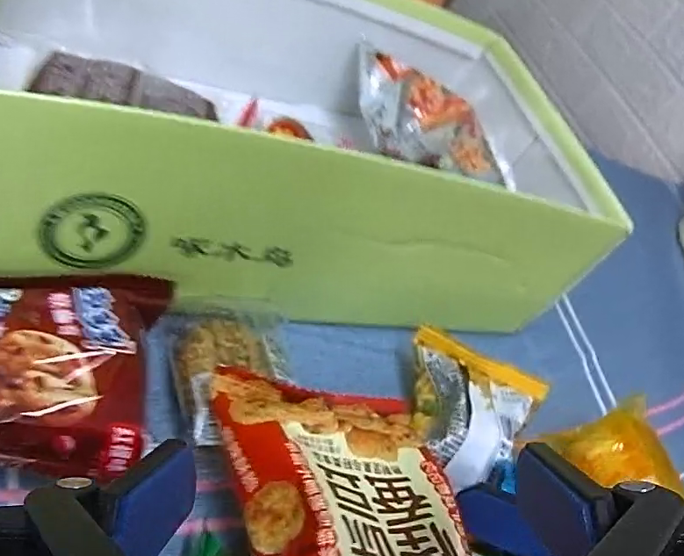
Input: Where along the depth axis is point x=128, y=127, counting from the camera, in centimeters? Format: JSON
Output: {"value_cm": 17.1}
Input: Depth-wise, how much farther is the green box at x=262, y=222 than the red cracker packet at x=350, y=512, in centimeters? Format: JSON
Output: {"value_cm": 4.7}
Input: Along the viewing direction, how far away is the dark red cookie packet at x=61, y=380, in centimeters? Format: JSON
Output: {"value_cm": 17.8}
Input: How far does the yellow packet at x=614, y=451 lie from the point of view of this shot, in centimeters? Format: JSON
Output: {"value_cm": 24.8}
